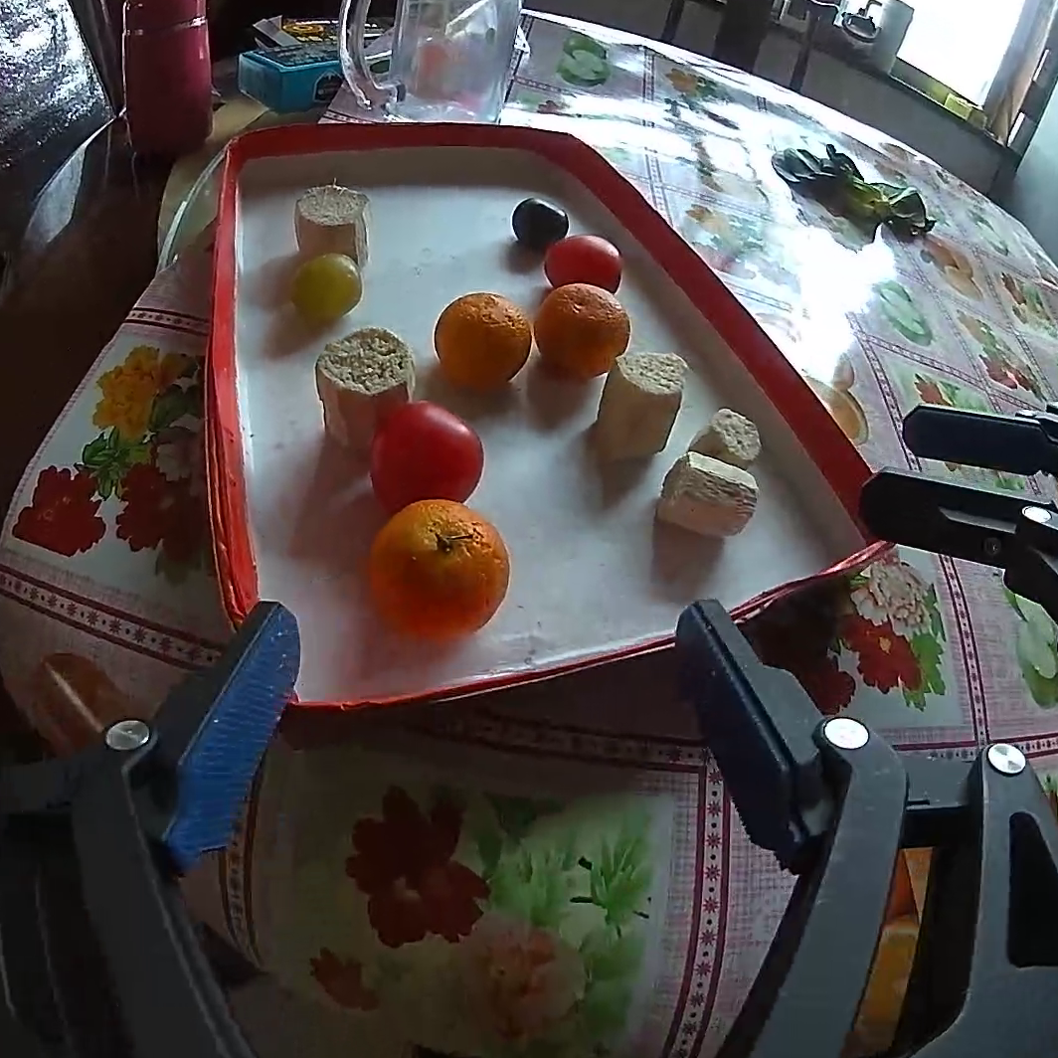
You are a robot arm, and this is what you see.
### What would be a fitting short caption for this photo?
Gripper over a tray of produce

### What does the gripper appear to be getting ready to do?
Pick items from a tray

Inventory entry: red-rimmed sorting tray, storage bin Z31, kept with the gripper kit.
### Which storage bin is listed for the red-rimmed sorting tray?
The tray is listed under storage bin Z31.

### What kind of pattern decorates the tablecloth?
Flowers and fruit or vegetables, with patterned borders

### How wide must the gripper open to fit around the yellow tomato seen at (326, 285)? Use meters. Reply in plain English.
roughly 0.029 metres

